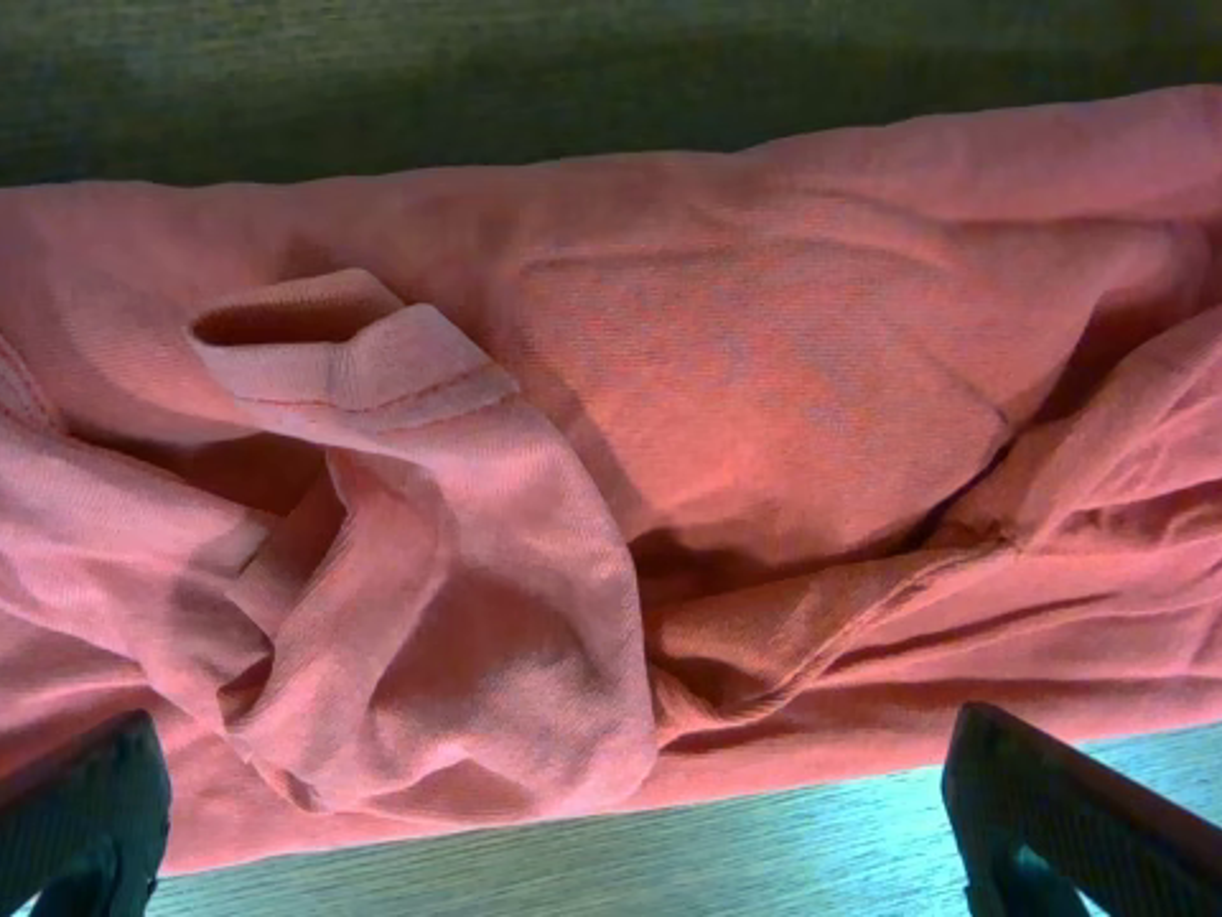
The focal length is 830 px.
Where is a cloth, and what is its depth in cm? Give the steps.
Pixel: (556, 485)
Endpoints: (539, 166), (580, 811)
Apparent span = sqrt((580 - 539)**2 + (811 - 166)**2) = 646 px
Physical span ~ 11.7 cm
Depth = focal length * physical span / apparent span = 830 * 11.7 / 646 = 15.0 cm
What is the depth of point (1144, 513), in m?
0.187
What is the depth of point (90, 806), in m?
0.080
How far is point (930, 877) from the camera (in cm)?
22.5
